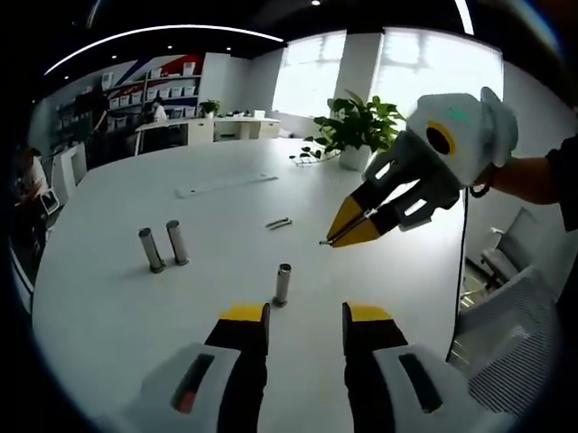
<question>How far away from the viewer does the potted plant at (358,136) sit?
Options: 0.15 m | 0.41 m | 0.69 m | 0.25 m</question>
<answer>0.69 m</answer>
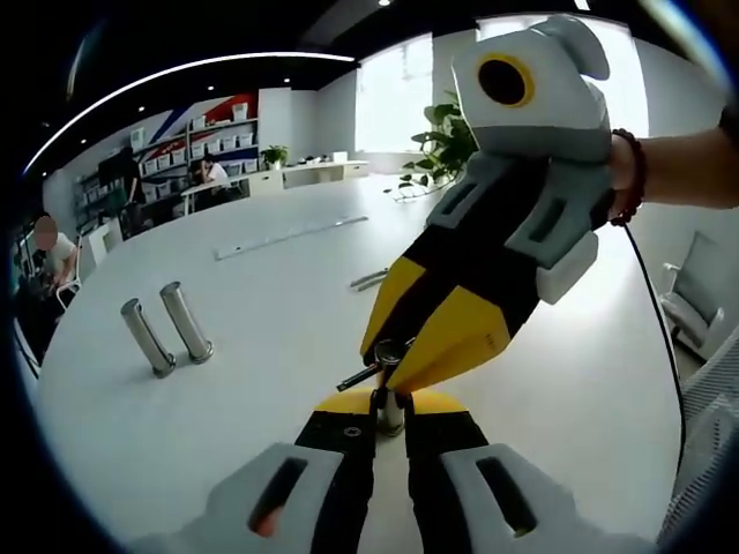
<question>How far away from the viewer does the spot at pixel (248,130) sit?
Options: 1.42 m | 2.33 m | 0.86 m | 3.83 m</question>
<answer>3.83 m</answer>
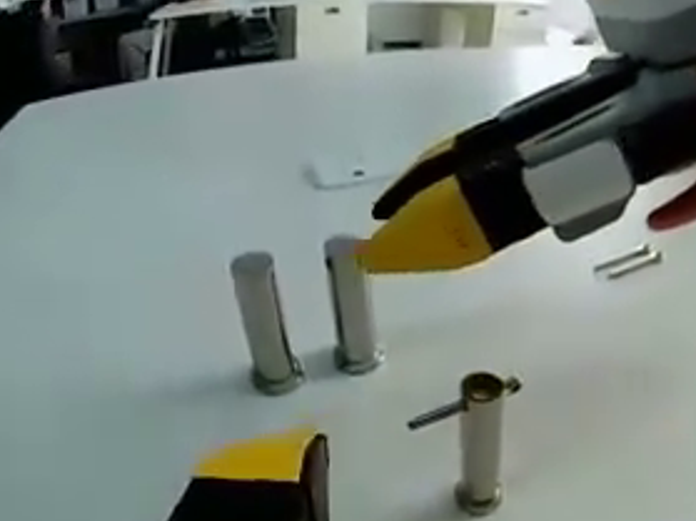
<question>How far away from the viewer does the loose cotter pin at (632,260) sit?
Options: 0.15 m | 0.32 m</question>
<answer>0.32 m</answer>
